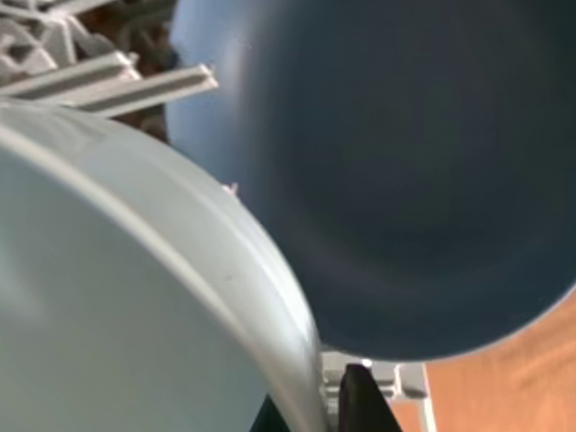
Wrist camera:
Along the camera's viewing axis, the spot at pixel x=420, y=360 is 21.8 cm out.
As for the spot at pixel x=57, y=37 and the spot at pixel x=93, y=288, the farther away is the spot at pixel x=57, y=37.
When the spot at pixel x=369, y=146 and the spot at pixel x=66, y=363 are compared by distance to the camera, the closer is the spot at pixel x=66, y=363.
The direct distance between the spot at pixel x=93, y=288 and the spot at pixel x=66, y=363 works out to 2.1 cm.
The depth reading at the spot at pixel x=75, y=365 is 13.4 cm.
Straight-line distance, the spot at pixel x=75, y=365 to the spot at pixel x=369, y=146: 16.8 cm.
